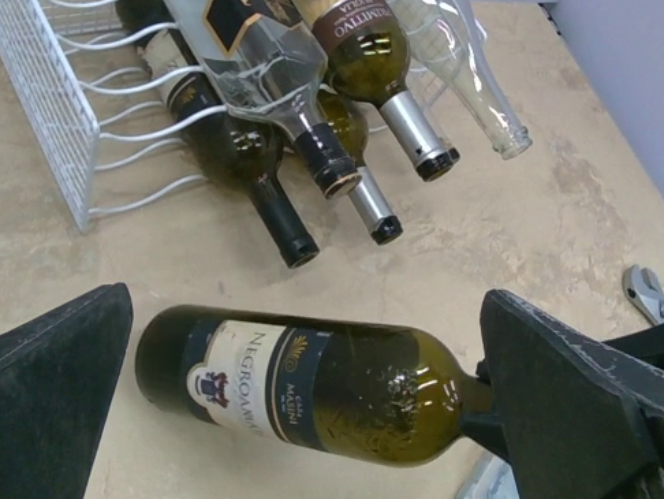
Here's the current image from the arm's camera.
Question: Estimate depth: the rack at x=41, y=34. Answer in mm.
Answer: 371 mm

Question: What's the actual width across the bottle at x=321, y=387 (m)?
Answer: 0.068 m

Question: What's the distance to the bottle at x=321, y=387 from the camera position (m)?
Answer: 0.303 m

